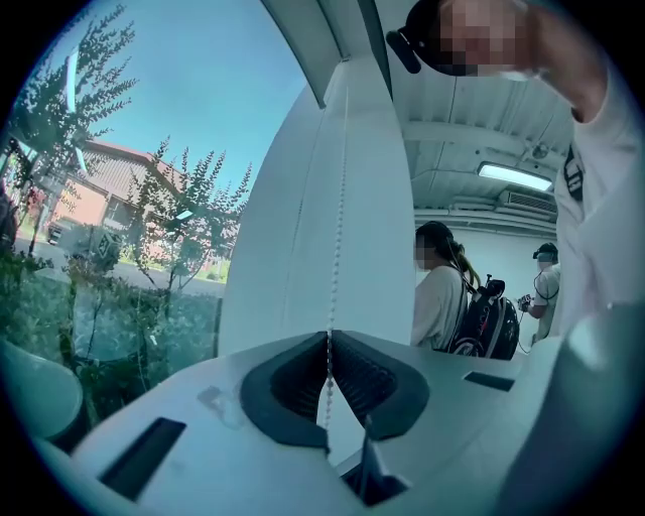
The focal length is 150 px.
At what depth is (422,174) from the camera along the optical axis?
1.787 metres

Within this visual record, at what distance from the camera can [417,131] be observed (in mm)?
1110

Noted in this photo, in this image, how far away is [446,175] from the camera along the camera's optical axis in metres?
1.644

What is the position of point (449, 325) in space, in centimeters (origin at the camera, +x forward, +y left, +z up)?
(44.9, -46.8, -25.2)

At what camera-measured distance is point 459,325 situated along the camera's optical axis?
429mm

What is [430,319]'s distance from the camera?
0.482 meters

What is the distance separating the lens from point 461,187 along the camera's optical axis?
5.682 feet

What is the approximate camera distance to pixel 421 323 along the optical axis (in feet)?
1.633

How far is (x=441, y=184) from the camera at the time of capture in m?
1.836

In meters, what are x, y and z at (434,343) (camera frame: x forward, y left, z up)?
(0.469, -0.425, -0.331)

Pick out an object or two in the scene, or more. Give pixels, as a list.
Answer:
- beads [336,258]
